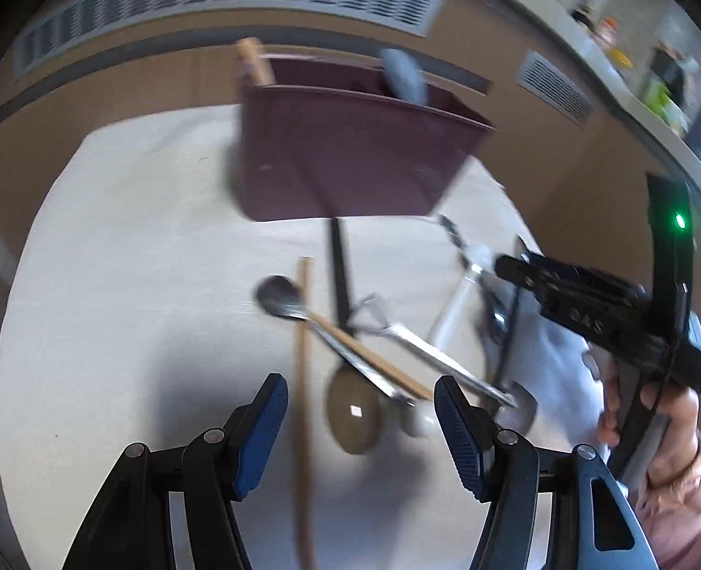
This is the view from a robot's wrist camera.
closer one (the metal spoon located at (276, 297), the wooden chopstick located at (305, 384)) - The wooden chopstick
nearest pick (the brown spoon located at (352, 417), the caddy located at (349, 153)) - The brown spoon
the spot at (344, 241) depth (from camera) - 21cm
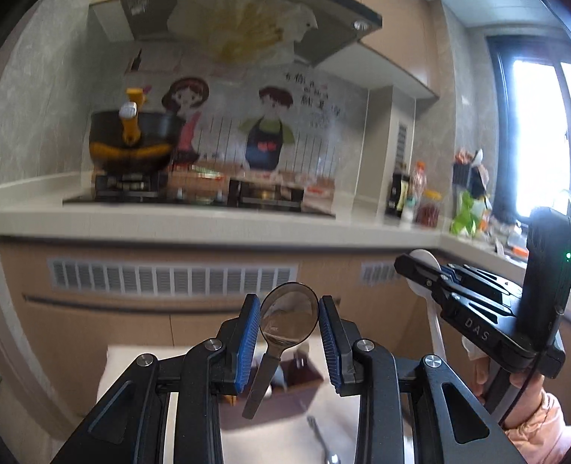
closer one (the pale counter located at (212, 218), the cartoon splashback located at (250, 128)) - The pale counter
nearest pick (the spot at (428, 237), the white bowl located at (426, 260)) - The white bowl located at (426, 260)
the spot at (283, 114) depth (from camera) - 97cm
